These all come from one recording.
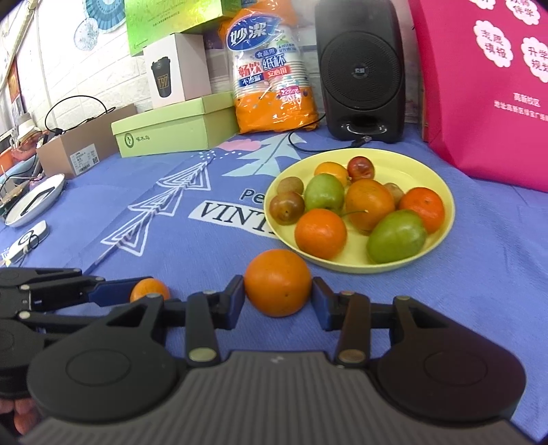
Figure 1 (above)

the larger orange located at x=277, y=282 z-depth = 4.9 inches
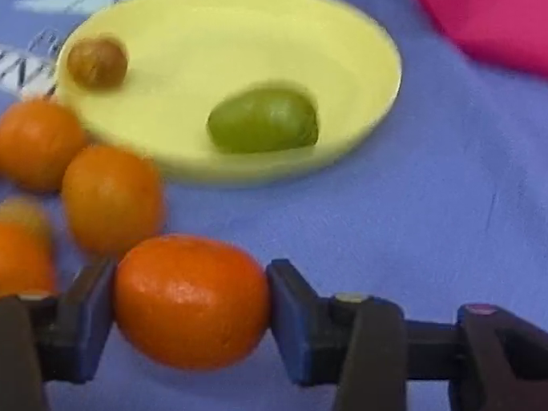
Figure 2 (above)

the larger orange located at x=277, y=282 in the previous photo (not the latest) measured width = 1.4 inches
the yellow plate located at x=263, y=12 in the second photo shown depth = 15.1 inches
